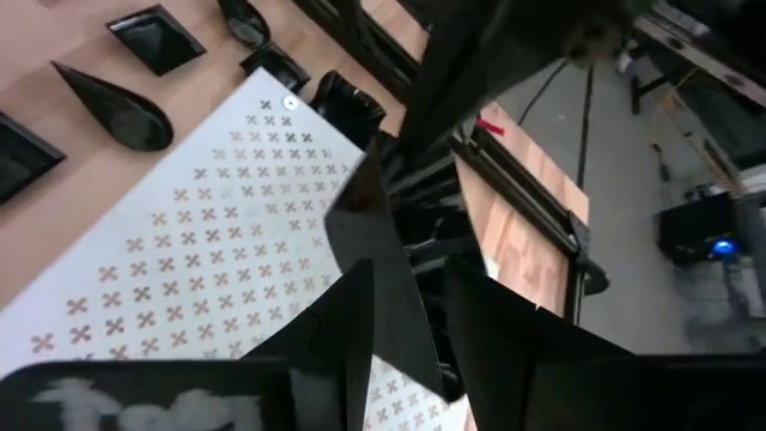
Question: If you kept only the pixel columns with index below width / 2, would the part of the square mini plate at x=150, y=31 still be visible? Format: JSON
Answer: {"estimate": "yes"}

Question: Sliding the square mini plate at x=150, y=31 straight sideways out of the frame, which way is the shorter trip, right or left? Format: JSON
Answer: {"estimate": "left"}

